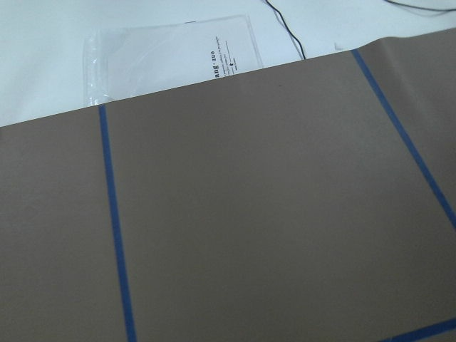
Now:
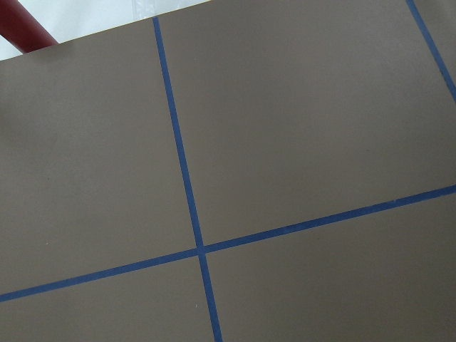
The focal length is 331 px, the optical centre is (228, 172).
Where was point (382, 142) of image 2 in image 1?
[367, 263]
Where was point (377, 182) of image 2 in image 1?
[365, 316]
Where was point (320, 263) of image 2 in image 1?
out of view
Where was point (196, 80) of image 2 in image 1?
[145, 180]
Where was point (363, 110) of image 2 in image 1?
[341, 222]
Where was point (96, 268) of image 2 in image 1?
out of view
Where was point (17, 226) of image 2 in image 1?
out of view
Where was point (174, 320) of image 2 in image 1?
out of view
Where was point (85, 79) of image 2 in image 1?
[10, 175]
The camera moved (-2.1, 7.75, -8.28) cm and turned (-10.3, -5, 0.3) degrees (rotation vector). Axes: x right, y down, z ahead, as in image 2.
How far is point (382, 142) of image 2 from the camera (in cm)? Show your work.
In image 1: (367, 263)
Lens distortion: small
With the camera's turn undone = (367, 263) rotated by (10.3, 5, -0.3) degrees = (397, 203)
Disparity in y = 203 - 142 = 61 px
Pixels from centre = 203 - 172 = 31 px
Depth = (focal length × move down - pixels from centre × move ahead) / disparity = (331 × 7.75 - 31 × (-8.28)) / 61 = (2565.25 - (-256.68)) / 61 = 2821.93 / 61 = 46.3 cm
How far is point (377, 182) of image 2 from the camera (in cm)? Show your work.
In image 1: (365, 316)
Lens distortion: small
With the camera's turn undone = (365, 316) rotated by (10.3, 5, -0.3) degrees = (391, 253)
Disparity in y = 253 - 182 = 71 px
Pixels from centre = 253 - 172 = 81 px
Depth = (focal length × move down - pixels from centre × move ahead) / disparity = (331 × 7.75 - 81 × (-8.28)) / 71 = (2565.25 - (-670.68)) / 71 = 3235.93 / 71 = 45.6 cm
